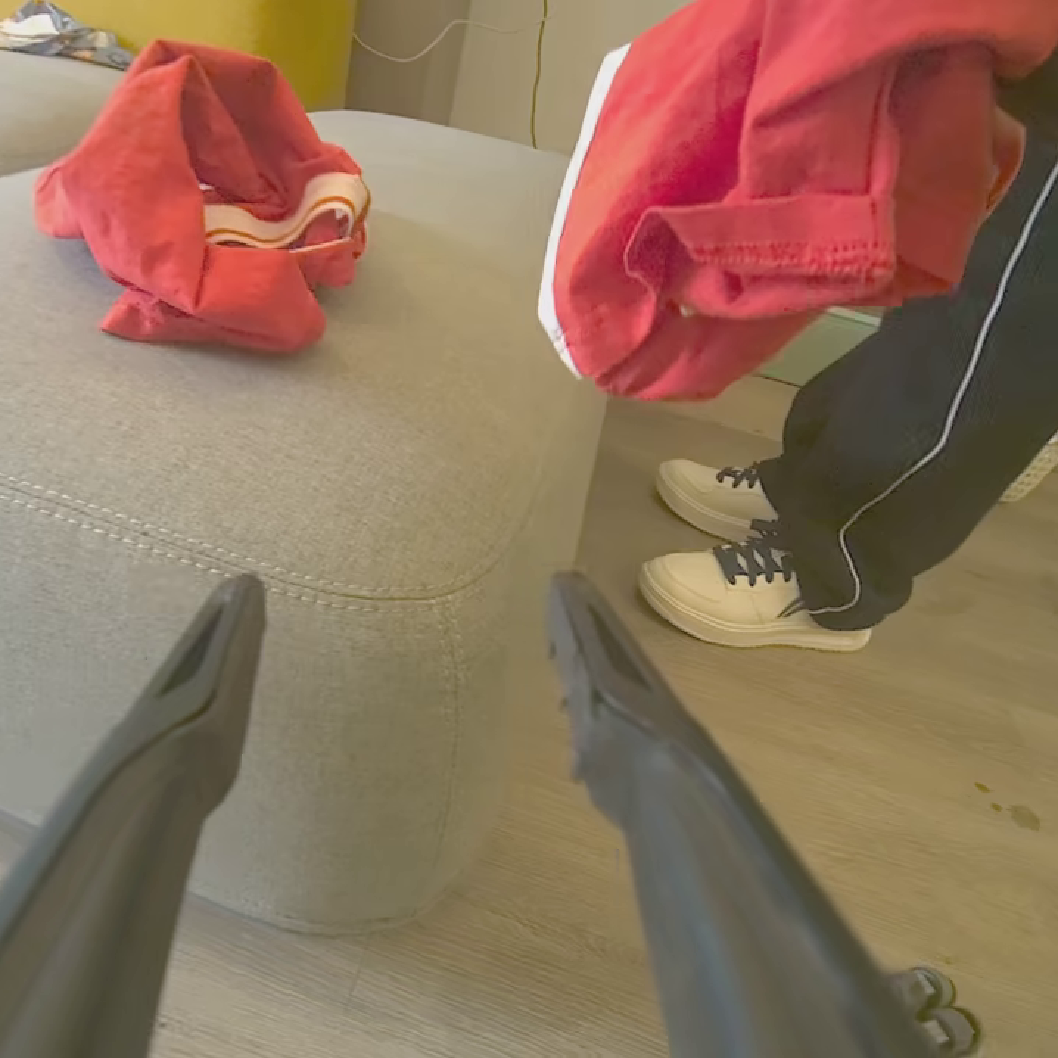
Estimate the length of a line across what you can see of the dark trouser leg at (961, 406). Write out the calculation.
Actual span ≈ 17.3 cm
Edge pixels: (879, 329), (1025, 466)
Span in the image = √((1025 - 879)² + (466 - 329)²) = 200 px
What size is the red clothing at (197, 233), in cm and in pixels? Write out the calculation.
Actual span ≈ 15.5 cm
Edge pixels: (115, 334), (303, 106)
Span in the image = √((303 - 115)² + (334 - 106)²) = 296 px
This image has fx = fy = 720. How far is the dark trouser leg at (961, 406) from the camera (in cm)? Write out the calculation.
Distance = focal length × actual span / span in the image = 720 × 17.3 / 200 = 62.3 cm
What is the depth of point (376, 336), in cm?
41.4
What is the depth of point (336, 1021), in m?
0.462
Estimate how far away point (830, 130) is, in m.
0.187
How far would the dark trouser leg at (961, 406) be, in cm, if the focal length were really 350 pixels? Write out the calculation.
Distance = focal length × actual span / span in the image = 350 × 17.3 / 200 = 30.3 cm
